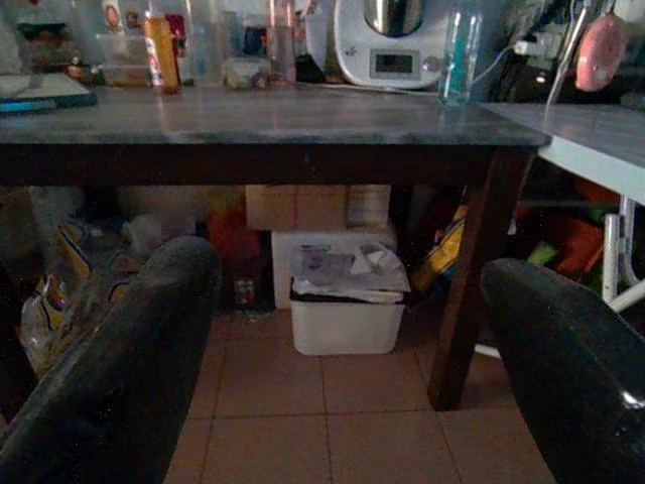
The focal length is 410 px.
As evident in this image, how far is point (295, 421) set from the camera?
0.99m

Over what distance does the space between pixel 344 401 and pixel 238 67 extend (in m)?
0.85

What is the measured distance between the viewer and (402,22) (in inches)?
38.33

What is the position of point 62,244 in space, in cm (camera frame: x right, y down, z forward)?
(-71.1, 1.3, 110.5)

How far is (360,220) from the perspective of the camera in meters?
1.26

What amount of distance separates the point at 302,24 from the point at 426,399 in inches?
40.98

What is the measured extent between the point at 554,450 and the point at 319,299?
0.99m

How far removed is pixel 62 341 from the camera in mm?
1128

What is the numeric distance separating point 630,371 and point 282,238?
1.17m

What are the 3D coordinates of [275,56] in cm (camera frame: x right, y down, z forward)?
(-13.0, -46.9, 105.5)

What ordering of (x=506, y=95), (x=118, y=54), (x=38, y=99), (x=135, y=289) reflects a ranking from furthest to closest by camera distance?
(x=506, y=95) > (x=118, y=54) > (x=38, y=99) > (x=135, y=289)

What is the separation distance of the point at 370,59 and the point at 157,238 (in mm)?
806

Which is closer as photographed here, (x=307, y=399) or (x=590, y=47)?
(x=590, y=47)

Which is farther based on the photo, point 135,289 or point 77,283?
point 77,283

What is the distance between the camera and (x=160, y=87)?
0.89m

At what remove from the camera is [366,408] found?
1.02 metres

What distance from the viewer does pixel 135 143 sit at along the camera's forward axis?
24.75 inches

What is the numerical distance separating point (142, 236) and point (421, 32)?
951mm

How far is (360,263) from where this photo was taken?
3.642 ft

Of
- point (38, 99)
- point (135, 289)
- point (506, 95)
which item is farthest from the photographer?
point (506, 95)

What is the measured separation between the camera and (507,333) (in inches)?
3.56

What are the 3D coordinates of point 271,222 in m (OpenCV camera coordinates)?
(-0.162, -0.051, 1.216)

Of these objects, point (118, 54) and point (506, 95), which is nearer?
point (118, 54)
